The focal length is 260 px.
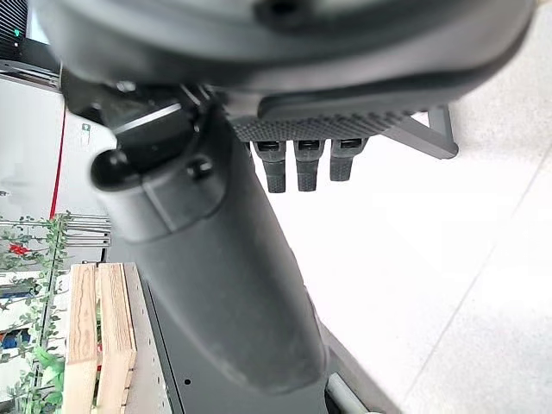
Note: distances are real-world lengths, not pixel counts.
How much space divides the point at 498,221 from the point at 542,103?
0.590 feet

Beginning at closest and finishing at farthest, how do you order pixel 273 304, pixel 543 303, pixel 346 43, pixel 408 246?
pixel 346 43 < pixel 273 304 < pixel 543 303 < pixel 408 246

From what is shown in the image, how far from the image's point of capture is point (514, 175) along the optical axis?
393 mm

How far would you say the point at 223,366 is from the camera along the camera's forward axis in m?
0.07

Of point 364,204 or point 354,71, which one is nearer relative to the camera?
point 354,71

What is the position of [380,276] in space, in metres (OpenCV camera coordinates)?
(0.221, 0.132, 0.543)

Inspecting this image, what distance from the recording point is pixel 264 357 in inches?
2.69

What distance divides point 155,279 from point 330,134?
0.06m

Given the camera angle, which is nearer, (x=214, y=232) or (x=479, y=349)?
(x=214, y=232)

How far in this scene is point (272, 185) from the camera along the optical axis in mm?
159

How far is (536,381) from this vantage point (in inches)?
13.90

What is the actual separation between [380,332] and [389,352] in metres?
0.04

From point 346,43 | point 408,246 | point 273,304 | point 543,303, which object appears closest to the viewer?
point 346,43

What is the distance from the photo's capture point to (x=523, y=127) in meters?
0.39

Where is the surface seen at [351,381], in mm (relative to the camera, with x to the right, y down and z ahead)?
(169, 373, 575)

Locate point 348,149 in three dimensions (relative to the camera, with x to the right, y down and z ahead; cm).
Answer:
(3.6, -3.1, 12.7)

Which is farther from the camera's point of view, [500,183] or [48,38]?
[500,183]

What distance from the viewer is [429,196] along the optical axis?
0.48m

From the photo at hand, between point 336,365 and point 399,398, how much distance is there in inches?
5.88

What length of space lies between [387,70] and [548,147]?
0.49 meters

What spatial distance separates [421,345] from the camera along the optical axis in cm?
47.4

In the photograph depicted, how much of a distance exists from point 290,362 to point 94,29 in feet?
0.27

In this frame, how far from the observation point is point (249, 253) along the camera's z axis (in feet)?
0.20
